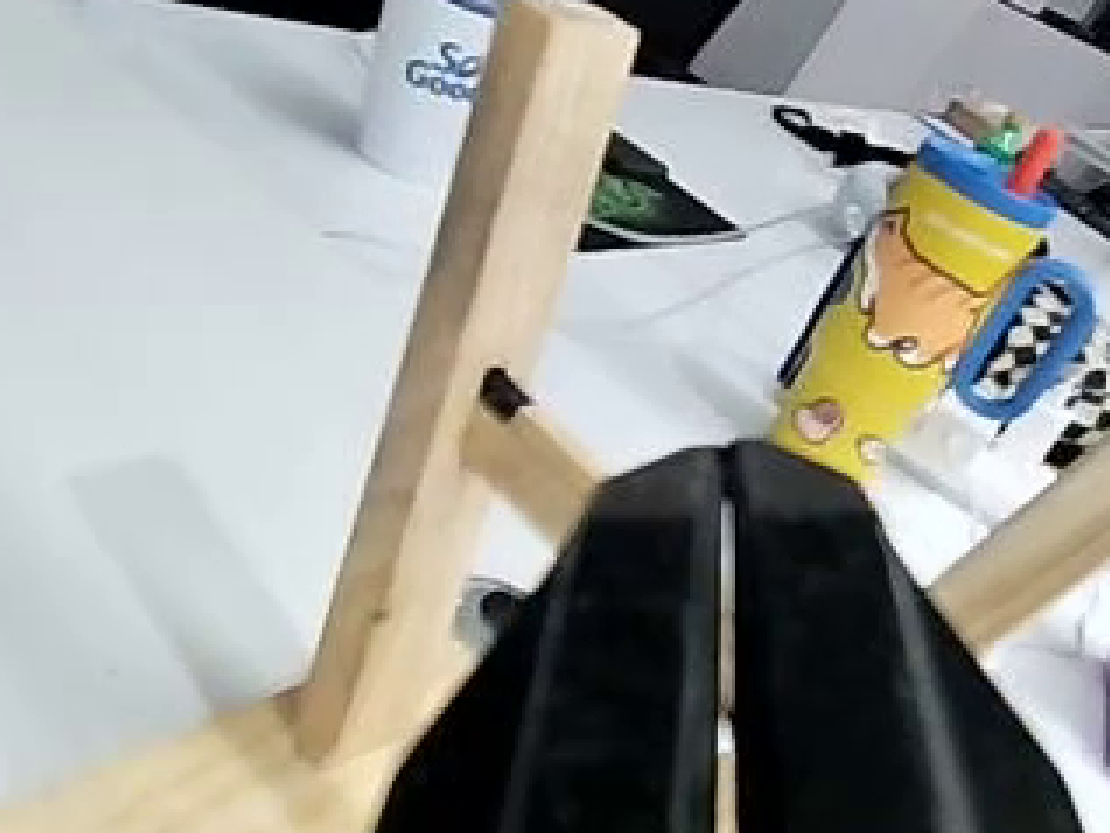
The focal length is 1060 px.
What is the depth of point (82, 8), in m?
0.725
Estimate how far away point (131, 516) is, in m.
0.377
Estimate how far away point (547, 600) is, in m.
0.074
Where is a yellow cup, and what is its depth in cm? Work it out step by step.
Pixel: (940, 281)
Edge pixels: (842, 279), (1046, 388)
Span in pixels = sqrt((1046 - 842)**2 + (388 - 279)**2) = 231 px
Real span ~ 13.0 cm
Distance = focal length * real span / span in pixels = 1060 * 13.0 / 231 = 59.7 cm
